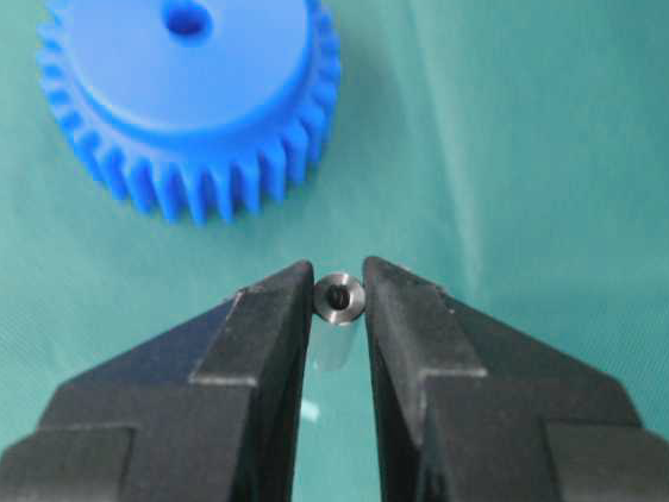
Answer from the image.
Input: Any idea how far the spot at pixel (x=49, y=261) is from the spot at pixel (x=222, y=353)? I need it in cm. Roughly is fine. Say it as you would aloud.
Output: fourteen centimetres
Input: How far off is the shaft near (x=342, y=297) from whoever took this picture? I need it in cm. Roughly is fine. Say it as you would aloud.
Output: sixteen centimetres
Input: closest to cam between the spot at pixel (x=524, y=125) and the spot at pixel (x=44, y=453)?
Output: the spot at pixel (x=44, y=453)
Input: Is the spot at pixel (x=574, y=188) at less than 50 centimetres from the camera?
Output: yes
